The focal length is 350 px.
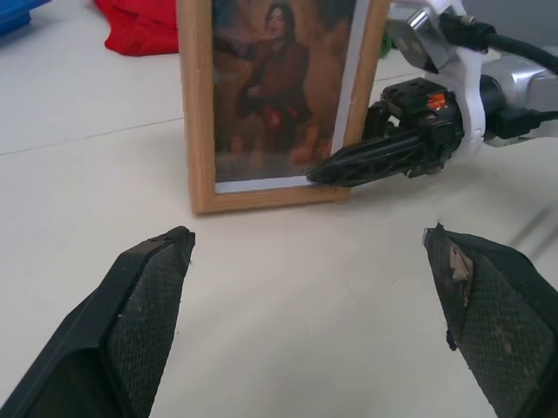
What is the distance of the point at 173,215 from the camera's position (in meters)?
0.23

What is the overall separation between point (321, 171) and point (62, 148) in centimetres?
19.7

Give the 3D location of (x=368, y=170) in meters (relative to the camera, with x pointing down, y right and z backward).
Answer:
(-0.026, 0.060, -0.229)

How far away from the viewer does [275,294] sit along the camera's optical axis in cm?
20.0

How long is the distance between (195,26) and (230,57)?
2.4 cm

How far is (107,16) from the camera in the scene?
457mm

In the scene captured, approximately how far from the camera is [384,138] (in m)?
0.23

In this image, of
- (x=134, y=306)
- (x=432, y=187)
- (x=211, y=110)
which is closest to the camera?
(x=134, y=306)

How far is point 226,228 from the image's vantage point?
23.3 centimetres

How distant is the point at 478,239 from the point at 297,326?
0.409 feet

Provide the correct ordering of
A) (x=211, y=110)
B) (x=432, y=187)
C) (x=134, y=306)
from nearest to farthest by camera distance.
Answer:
1. (x=134, y=306)
2. (x=211, y=110)
3. (x=432, y=187)

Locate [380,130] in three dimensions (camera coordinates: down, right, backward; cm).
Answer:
(-6.0, 7.6, -25.7)

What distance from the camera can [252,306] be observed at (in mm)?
192

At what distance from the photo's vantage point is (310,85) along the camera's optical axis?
0.695ft

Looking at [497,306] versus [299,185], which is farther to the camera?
[299,185]

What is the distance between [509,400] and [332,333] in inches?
4.91

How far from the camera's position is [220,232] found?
0.754 feet

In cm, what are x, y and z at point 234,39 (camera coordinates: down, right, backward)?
(-9.1, -2.4, -18.3)

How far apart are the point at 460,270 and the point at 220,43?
0.531ft

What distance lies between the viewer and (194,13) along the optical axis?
168mm

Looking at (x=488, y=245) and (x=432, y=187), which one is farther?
(x=432, y=187)

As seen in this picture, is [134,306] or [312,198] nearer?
[134,306]

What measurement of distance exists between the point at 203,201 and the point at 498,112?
0.21 metres
